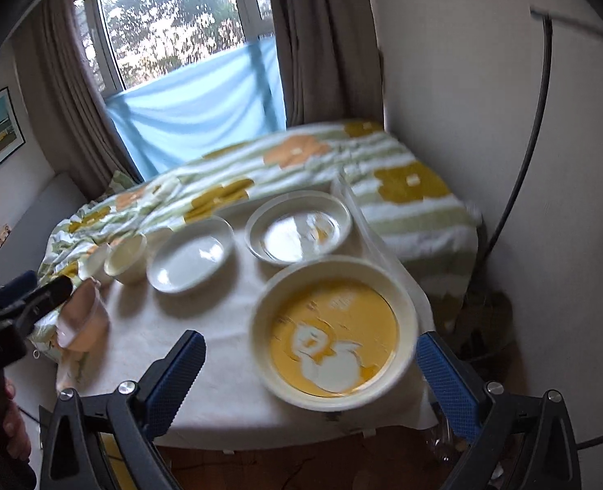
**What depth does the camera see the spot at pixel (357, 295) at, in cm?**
About 30.8 cm.

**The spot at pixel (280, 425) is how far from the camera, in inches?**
About 8.8 in.

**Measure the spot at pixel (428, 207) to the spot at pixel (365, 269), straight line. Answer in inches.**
About 19.4 in.

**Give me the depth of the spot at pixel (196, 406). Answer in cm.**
About 24.8 cm.

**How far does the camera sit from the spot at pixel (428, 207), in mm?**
About 676 mm.

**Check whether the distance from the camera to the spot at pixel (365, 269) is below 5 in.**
No.

